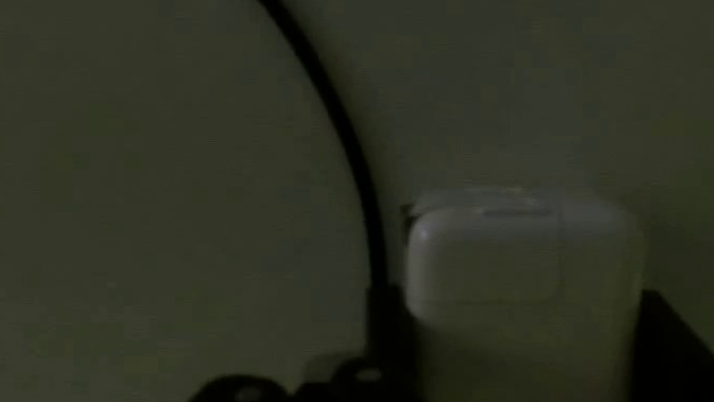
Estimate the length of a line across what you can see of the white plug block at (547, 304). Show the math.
Physical span ≈ 4.4 cm
Opposite edges: (407, 304), (637, 304)
Apparent span = 637 − 407 = 230 px
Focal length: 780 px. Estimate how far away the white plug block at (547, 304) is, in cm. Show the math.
Depth = focal length × physical span ÷ apparent span = 780 × 4.4 ÷ 230 = 14.9 cm
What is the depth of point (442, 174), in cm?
18.0
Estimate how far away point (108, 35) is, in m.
0.168
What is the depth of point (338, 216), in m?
0.183
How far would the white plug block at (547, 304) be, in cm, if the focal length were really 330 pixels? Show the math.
Depth = focal length × physical span ÷ apparent span = 330 × 4.4 ÷ 230 = 6.3 cm
